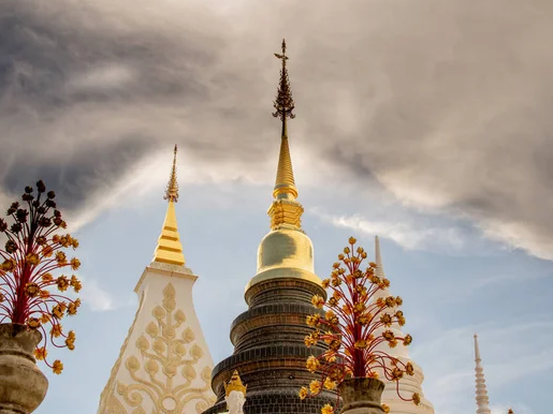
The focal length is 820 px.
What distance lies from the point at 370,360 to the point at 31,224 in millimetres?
5939

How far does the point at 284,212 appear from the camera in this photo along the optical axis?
32.1m

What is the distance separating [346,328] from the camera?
13.9 meters

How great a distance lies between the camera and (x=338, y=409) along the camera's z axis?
23.6 meters

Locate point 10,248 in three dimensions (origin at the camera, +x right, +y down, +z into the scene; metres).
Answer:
(-3.98, 0.62, 12.28)

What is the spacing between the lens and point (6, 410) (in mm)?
11066

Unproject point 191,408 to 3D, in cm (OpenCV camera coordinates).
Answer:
(-365, 867, 3544)

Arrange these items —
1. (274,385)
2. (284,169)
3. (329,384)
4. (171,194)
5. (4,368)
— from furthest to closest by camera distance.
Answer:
(171,194)
(284,169)
(274,385)
(329,384)
(4,368)

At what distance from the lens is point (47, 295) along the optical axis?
12.4m

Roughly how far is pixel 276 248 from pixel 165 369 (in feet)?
31.0

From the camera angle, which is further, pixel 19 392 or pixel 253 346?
pixel 253 346

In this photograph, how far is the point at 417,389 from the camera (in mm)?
35741

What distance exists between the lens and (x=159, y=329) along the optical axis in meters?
37.4

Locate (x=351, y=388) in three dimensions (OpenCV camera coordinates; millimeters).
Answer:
(1193, 2889, 13084)

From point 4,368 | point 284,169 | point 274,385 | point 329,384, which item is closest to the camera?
point 4,368

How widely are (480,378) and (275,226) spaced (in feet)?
41.6

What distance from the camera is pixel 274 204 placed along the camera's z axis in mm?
32407

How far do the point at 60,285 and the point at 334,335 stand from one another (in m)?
4.67

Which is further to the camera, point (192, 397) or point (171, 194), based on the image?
point (171, 194)

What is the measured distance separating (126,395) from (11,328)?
2376cm

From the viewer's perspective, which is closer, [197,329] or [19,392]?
[19,392]

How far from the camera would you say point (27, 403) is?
1125 cm

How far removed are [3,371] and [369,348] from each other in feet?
19.4
